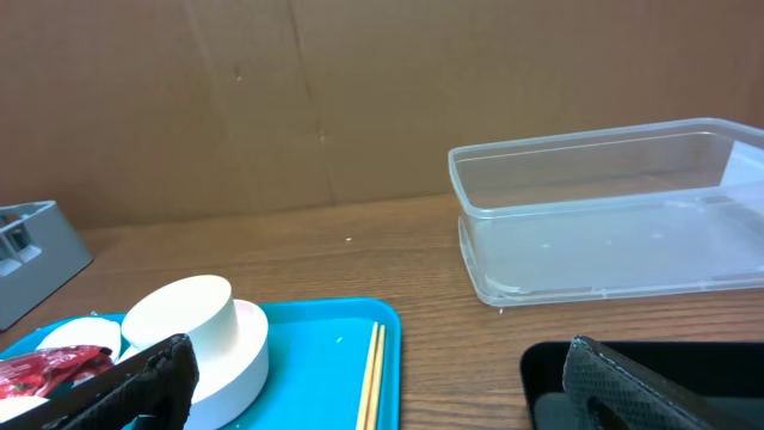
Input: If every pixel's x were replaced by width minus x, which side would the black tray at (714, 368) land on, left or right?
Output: left
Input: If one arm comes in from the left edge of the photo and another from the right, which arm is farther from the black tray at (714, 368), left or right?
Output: left
